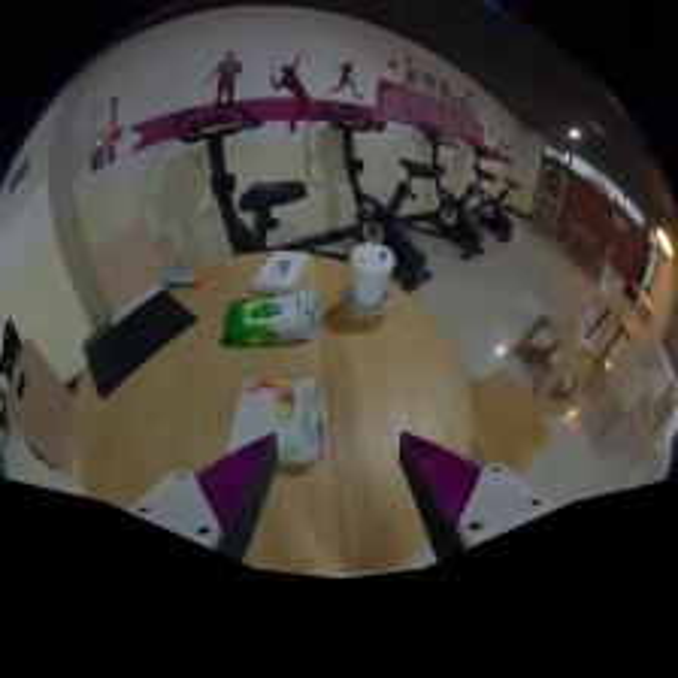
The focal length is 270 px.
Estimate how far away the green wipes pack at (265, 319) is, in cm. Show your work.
Actual size: about 19.3 cm
Edges: (226, 323), (317, 314)
Size in pixels = sqrt((317 - 226)^2 + (323 - 314)^2) = 91 px
Distance = focal length * actual size / size in pixels = 270 * 19.3 / 91 = 57.3 cm
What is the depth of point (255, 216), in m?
1.138
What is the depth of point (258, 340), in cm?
51.7
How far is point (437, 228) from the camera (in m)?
3.131
